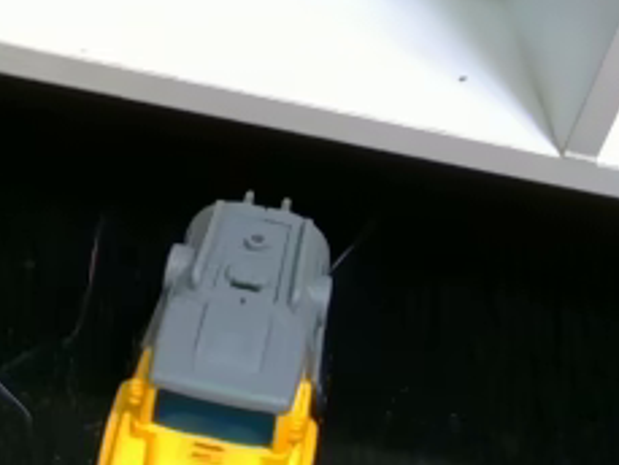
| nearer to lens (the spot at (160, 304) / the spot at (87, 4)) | The spot at (160, 304) |
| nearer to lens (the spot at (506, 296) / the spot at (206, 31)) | The spot at (206, 31) |
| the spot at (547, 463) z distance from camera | 32.4 cm |
